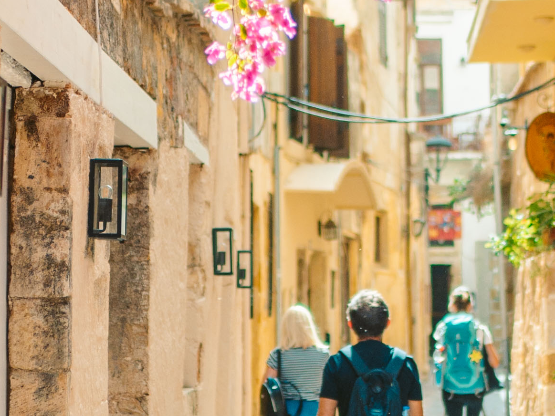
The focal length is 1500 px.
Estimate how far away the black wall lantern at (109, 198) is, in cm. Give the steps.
Edges: (108, 158), (106, 238)
Physical size ≈ 27.3 cm
Size in the image = √((108 − 106)² + (238 − 158)²) = 80 px
Distance = focal length × physical size ÷ size in the image = 1500 × 27.3 ÷ 80 = 511.9 cm
